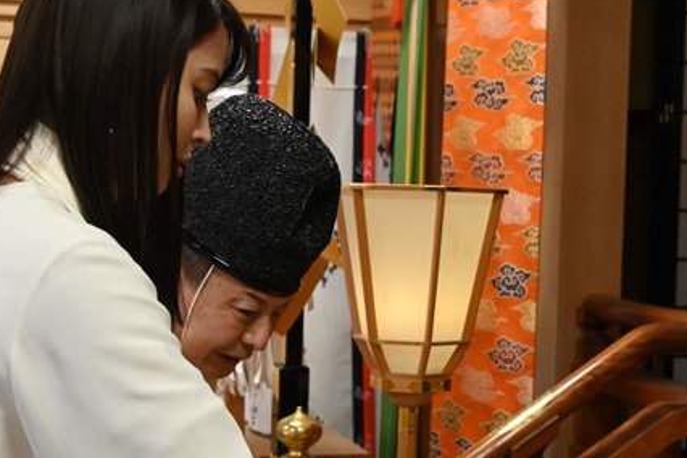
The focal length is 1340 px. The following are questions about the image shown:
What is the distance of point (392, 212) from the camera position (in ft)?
10.1

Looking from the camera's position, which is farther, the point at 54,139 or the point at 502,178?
the point at 502,178

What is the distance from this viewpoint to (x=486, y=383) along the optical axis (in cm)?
555

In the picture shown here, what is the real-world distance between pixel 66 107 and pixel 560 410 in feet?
9.54

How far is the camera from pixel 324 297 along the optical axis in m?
6.27

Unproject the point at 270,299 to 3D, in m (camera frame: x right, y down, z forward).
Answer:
(-0.12, 0.11, 2.13)

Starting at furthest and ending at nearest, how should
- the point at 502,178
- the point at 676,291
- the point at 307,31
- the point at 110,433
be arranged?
the point at 676,291 → the point at 502,178 → the point at 307,31 → the point at 110,433

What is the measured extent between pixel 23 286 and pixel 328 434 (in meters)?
4.37

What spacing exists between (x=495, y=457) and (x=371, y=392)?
2.21 m

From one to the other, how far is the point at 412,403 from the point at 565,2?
9.09 ft

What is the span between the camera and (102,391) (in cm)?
132

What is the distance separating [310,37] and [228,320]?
170cm

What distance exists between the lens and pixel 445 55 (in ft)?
19.1

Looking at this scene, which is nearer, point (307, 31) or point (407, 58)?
point (307, 31)

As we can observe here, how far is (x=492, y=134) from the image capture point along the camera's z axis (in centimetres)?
556

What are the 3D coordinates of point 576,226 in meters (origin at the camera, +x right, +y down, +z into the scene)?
(0.94, -0.01, 5.38)

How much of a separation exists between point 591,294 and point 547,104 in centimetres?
79

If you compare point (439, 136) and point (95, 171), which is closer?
point (95, 171)

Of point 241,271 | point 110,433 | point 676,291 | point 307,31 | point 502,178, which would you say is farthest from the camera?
point 676,291

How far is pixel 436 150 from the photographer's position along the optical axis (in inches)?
239

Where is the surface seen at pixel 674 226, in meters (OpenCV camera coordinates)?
(1.77, -0.01, 7.10)

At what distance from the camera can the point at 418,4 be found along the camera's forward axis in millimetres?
5912

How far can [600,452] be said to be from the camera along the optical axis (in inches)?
165
